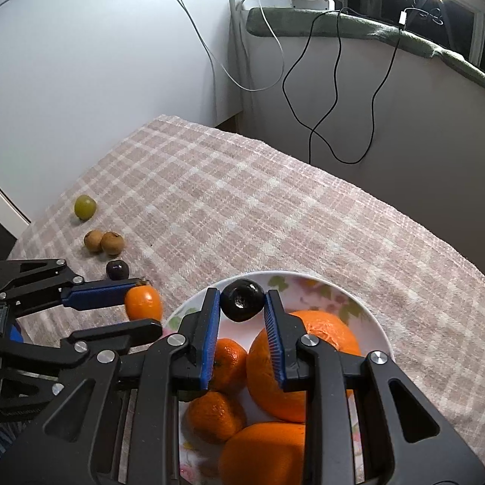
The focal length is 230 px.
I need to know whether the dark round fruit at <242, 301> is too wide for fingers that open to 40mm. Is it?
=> nope
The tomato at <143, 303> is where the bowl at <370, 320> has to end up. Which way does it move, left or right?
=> left
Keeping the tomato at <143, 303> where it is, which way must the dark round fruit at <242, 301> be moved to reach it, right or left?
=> left
